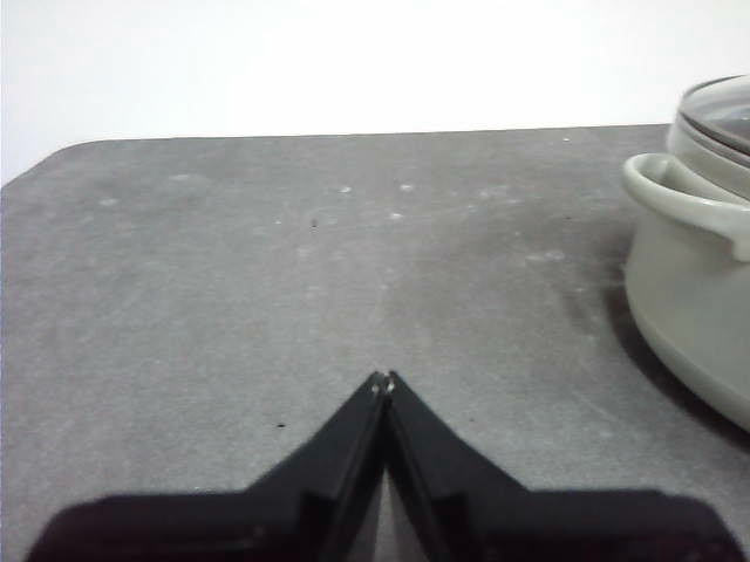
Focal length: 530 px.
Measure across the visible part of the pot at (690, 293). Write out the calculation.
Physical size ≈ 16.4 cm
Edge pixels: (686, 91), (686, 385)
Size in pixels = 385 - 91 = 294 px
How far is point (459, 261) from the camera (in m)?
0.431
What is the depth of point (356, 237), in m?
0.470
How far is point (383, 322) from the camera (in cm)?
36.3
